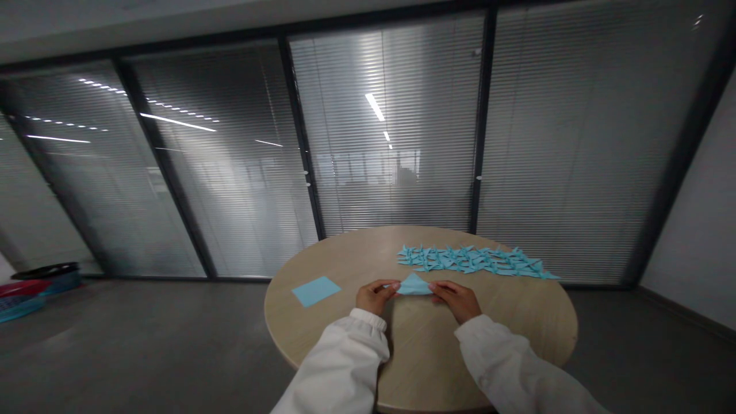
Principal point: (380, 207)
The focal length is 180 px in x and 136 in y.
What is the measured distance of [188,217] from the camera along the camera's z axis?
1.56 metres

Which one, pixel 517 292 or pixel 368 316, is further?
pixel 517 292

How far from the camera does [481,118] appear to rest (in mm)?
1050

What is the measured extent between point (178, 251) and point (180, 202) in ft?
1.98

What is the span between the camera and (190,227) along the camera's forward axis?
5.206 ft

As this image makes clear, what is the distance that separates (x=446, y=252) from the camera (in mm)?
681

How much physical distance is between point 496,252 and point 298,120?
4.706 ft

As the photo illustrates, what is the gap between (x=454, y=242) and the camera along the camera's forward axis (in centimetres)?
76.4

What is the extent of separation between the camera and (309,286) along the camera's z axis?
51.7 centimetres

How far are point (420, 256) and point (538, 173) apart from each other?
1.11m

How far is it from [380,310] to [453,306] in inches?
5.42

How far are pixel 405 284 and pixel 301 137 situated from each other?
4.143 ft

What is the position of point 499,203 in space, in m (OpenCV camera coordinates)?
(0.777, -0.036, 1.205)

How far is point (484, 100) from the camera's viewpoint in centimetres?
102.3

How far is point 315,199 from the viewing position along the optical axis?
1331 mm

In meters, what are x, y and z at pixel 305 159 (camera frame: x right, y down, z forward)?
(-0.502, -0.429, 1.226)

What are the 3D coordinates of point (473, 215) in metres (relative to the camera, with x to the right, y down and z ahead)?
(0.637, 0.072, 1.262)

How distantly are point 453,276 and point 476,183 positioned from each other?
0.90m

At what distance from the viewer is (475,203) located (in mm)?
1223
